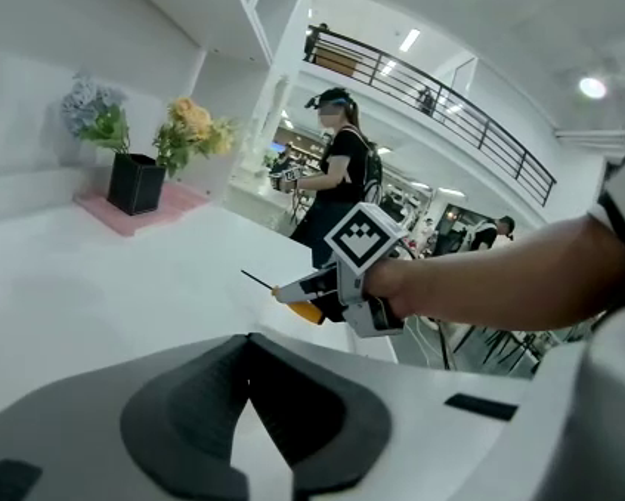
### Is the screwdriver at column 300, row 308 further away from the camera than the spot at pixel column 241, row 204? (Y/N)
N.

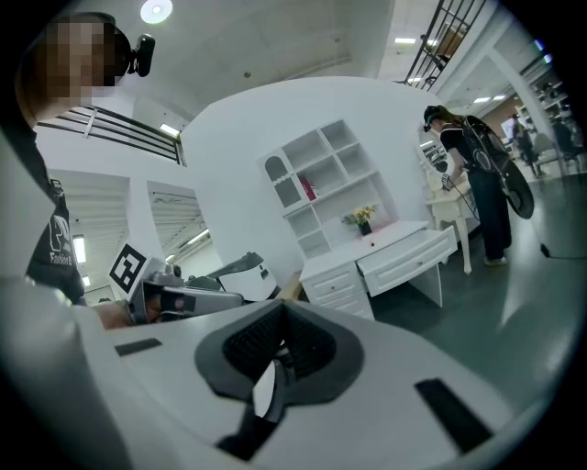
### Is the drawer at column 407, row 254 further away from the camera than the spot at pixel column 199, row 205? (Y/N)
N.

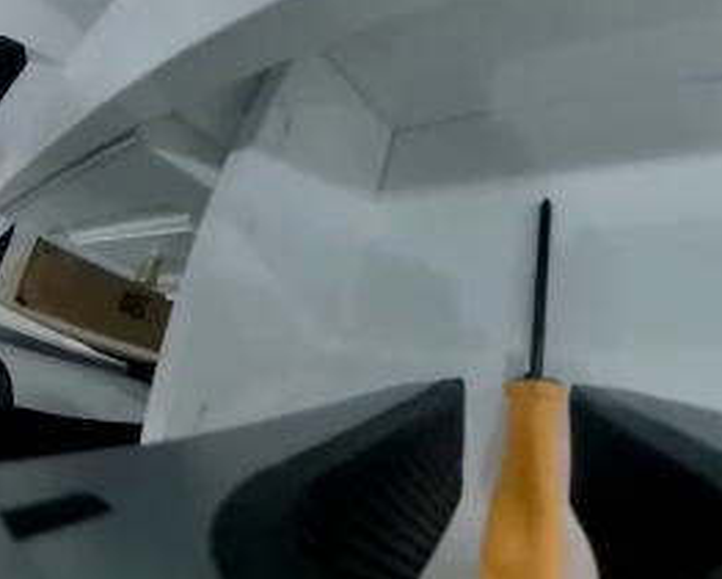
### Is the spot at pixel column 693, row 439 further away from the camera than the spot at pixel column 287, row 318? (Y/N)
N.

